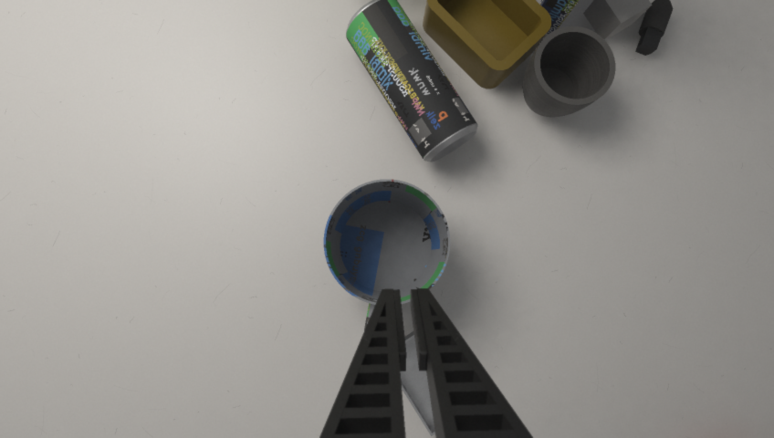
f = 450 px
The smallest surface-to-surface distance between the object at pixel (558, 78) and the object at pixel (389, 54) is 5.1 centimeters.
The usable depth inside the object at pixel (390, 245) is 7.1 centimeters.
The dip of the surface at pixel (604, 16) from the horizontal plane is 90°.
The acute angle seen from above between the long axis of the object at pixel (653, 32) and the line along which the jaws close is 67°.
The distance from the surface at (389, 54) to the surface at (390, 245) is 15.8 centimeters.
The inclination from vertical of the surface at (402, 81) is 61°.
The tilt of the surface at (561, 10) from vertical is 0°.
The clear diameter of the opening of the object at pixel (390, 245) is 8.7 centimeters.
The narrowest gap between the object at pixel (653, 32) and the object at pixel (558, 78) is 5.9 centimeters.
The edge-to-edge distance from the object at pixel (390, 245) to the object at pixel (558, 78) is 12.7 centimeters.
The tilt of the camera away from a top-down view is 6°.
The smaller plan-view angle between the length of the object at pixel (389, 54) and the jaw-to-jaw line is 59°.
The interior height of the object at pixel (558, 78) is 5.0 centimeters.
